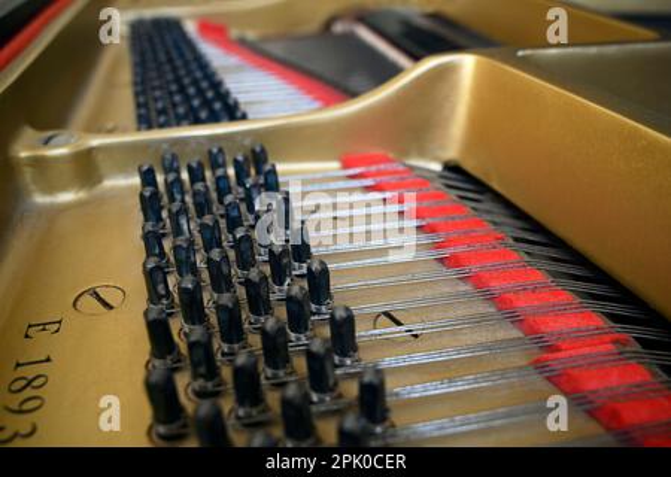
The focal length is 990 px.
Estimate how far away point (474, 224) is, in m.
0.549
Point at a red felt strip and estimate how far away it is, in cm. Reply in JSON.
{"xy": [269, 64], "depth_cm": 89.3}
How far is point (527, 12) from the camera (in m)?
0.755
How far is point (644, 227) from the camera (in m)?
0.468
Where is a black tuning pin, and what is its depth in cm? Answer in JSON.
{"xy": [166, 404], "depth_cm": 40.9}
